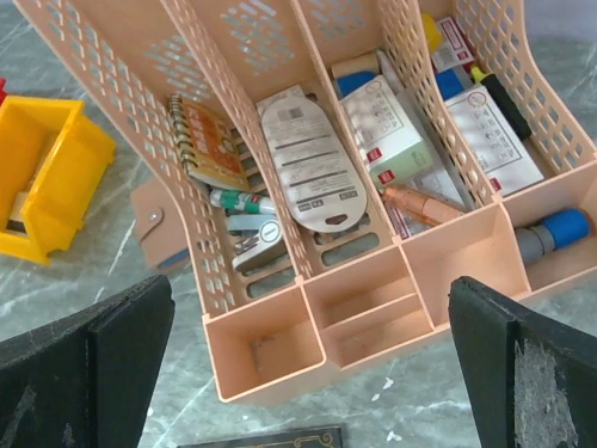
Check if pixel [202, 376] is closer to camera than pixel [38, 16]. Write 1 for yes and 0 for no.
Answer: 0
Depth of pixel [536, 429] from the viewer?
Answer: Pixel [536, 429] sits about 0.085 m away.
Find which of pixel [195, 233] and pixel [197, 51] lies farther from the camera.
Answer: Pixel [195, 233] is further.
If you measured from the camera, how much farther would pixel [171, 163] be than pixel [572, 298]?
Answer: By about 0.061 m.
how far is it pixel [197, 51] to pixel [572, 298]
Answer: That's roughly 0.357 m.
